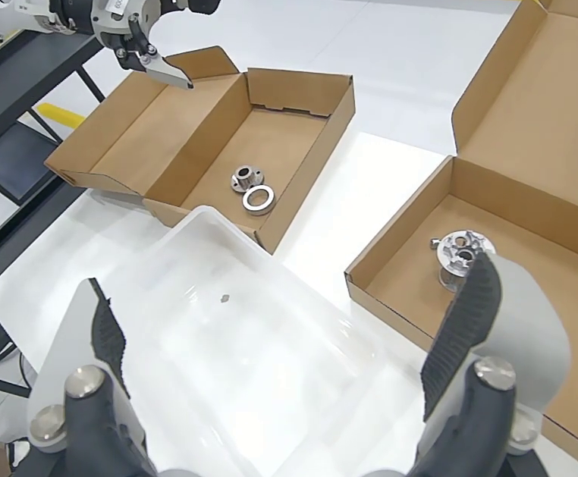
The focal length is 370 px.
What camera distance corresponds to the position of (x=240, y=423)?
15.90 inches

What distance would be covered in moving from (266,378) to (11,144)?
1.704 m

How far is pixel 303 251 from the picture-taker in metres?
0.502

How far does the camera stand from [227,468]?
382 mm

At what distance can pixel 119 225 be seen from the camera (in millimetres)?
615

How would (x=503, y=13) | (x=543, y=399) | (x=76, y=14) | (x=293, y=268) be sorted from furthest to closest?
(x=503, y=13)
(x=293, y=268)
(x=76, y=14)
(x=543, y=399)

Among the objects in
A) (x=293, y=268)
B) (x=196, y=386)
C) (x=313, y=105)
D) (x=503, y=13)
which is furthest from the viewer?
(x=503, y=13)

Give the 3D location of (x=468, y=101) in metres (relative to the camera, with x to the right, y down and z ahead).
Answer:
(0.203, -0.153, 0.412)

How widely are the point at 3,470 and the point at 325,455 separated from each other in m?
1.086

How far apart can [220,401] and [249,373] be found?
0.044 m

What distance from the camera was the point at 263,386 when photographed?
41.9 centimetres

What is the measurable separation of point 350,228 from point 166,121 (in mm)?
415

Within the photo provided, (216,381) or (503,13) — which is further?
(503,13)

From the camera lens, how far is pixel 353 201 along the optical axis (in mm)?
526

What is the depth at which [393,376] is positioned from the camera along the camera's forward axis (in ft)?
1.273

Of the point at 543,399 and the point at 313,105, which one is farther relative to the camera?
the point at 313,105

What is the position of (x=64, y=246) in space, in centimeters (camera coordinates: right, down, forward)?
(-38.2, 1.9, 62.0)

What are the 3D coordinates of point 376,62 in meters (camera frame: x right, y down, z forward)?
(0.351, -0.711, 1.494)

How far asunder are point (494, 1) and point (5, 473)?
2413 millimetres

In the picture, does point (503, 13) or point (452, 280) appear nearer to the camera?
point (452, 280)

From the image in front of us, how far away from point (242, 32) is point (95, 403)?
2.104m

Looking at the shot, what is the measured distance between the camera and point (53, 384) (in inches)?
3.23

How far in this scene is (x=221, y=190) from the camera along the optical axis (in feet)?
1.971
